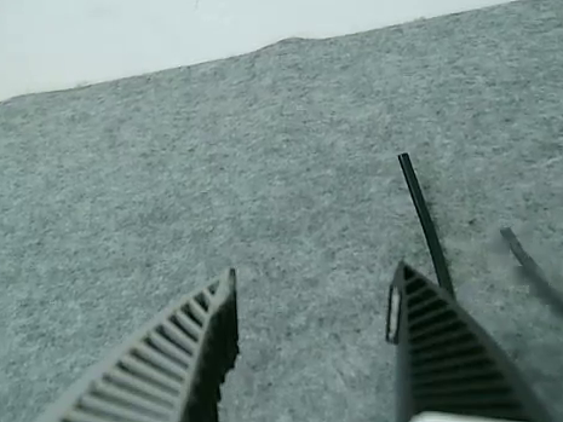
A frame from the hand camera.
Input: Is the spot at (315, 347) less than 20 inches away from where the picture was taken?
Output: yes
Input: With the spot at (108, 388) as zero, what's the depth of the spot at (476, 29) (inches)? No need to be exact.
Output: It's 12 inches farther away.
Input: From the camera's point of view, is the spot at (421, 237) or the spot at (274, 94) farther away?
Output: I'd go with the spot at (274, 94).
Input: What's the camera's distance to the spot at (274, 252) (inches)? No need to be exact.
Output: It's roughly 11 inches from the lens.
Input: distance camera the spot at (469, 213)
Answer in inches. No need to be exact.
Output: The depth is 10 inches.
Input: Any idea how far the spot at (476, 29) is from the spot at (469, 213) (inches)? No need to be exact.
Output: ~7 inches
